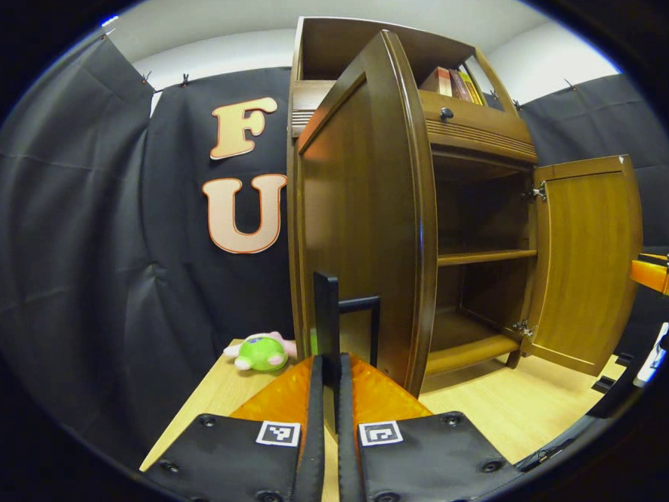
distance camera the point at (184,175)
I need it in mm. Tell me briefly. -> In camera coordinates, the point at (184,175) has a depth of 791 mm.
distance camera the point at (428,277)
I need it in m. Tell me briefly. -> Along the camera's viewing axis, the point at (428,277) is 0.124 m out.
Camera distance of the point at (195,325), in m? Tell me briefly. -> In camera coordinates, the point at (195,325) has a depth of 0.835 m.
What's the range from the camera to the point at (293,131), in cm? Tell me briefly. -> The point at (293,131) appears at a camera distance of 34.1 cm.
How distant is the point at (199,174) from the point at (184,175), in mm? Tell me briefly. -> The point at (184,175) and the point at (199,174) are 70 mm apart.
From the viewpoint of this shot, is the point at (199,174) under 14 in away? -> No
